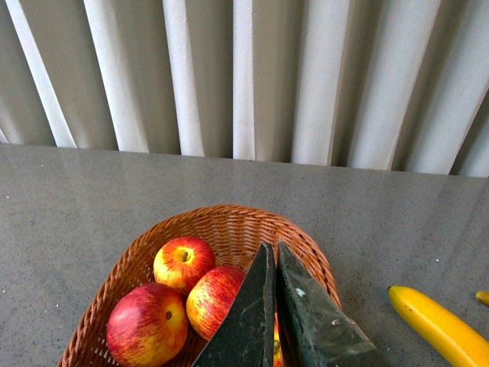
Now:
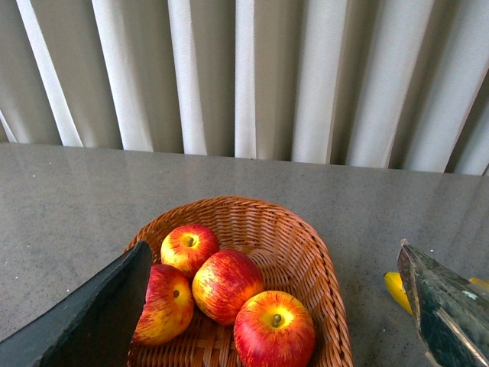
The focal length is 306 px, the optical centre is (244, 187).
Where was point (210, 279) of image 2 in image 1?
[205, 300]
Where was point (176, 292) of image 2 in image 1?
[169, 313]
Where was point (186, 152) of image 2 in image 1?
[183, 153]
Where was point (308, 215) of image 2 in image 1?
[308, 222]
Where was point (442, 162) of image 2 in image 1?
[447, 163]
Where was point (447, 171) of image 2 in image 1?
[452, 173]
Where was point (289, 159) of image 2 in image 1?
[289, 160]
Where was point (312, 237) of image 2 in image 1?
[313, 250]
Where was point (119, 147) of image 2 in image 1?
[114, 148]
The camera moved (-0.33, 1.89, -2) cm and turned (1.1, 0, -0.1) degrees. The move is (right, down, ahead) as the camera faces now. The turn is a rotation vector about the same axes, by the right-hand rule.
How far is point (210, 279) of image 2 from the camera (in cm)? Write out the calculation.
Same point in image 1: (205, 300)
Lens distortion: small
Corrected for the turn = (205, 300) rotated by (-1.1, 0, 0.1) degrees = (205, 307)
Shift in y = 307 - 279 = 28 px
Pixels from centre = 307 - 187 = 120 px
Depth = (focal length * move down - pixels from centre * move ahead) / shift = (306 * 1.89 - 120 * (-2)) / 28 = (578.34 - (-240)) / 28 = 818.34 / 28 = 29.2 cm
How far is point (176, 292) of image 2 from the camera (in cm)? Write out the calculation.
Same point in image 1: (169, 313)
Lens distortion: small
Corrected for the turn = (169, 313) rotated by (-1.1, 0, 0.1) degrees = (168, 320)
Shift in y = 320 - 292 = 28 px
Pixels from centre = 320 - 187 = 133 px
Depth = (focal length * move down - pixels from centre * move ahead) / shift = (306 * 1.89 - 133 * (-2)) / 28 = (578.34 - (-266)) / 28 = 844.34 / 28 = 30.2 cm
